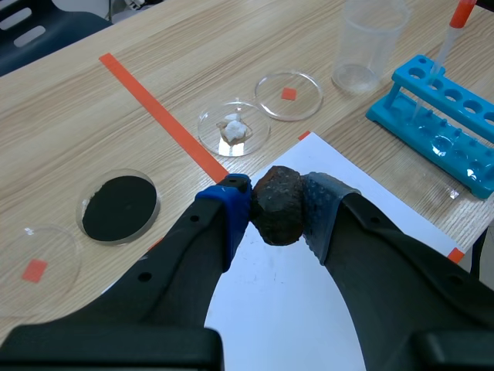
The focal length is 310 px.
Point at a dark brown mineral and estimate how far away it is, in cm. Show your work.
Position in the image: (276, 206)
Edges: (251, 205), (302, 205)
Size in pixels = 302 − 251 = 51 px
Physical size ≈ 2.1 cm
Distance = focal length × physical size ÷ size in pixels = 310 × 2.1 ÷ 51 = 12.8 cm
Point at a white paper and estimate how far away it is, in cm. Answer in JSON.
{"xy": [279, 312], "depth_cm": 27.8}
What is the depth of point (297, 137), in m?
0.381
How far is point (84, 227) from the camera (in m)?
0.321
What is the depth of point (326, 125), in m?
0.390
